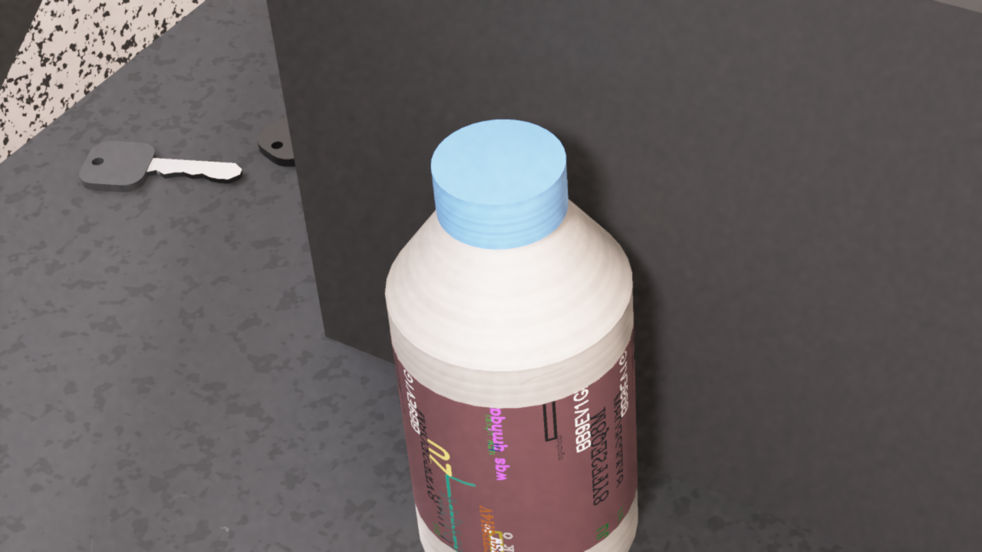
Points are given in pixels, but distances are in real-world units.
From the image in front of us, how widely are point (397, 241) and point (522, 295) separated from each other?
0.096 m

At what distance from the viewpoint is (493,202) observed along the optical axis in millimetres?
413

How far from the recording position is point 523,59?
1.457 feet

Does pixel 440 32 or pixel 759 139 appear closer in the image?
pixel 759 139

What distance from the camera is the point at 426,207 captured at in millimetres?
498

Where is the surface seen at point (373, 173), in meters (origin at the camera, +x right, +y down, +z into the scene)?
(-0.031, -0.027, 0.501)

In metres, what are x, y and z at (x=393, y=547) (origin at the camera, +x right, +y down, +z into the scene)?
(-0.025, 0.071, 0.500)

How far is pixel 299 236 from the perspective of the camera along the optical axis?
1.950 ft

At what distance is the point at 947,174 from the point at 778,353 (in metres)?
0.078

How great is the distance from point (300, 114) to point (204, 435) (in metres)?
0.097

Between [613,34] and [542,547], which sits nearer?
[613,34]

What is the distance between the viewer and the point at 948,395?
437 mm

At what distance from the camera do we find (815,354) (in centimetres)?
45.3

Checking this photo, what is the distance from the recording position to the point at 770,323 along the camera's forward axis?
17.89 inches

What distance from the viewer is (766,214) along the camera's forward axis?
43.3 centimetres

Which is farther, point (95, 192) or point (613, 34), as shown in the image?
point (95, 192)

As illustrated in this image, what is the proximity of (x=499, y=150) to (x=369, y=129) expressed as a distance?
2.87 inches
